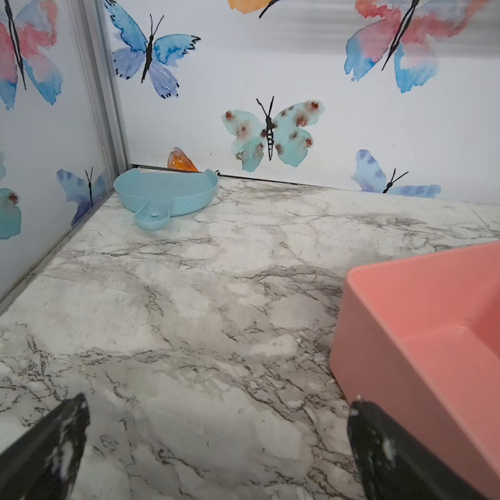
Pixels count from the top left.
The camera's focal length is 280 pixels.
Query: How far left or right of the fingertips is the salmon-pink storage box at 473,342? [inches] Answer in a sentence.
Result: The lateral move that lines the hand up with the salmon-pink storage box at 473,342 is 8.5 inches right.
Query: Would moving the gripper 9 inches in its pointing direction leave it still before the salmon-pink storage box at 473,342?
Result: No.
